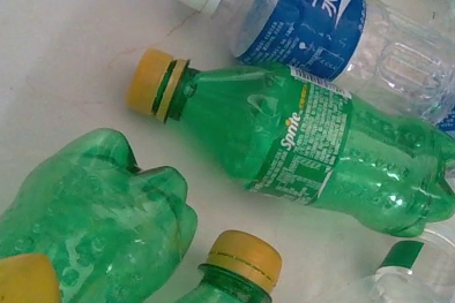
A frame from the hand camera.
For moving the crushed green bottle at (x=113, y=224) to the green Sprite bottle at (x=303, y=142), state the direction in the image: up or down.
up

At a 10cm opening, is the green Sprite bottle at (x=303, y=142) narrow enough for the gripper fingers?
yes

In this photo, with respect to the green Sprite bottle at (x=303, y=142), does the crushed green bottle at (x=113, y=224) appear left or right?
left

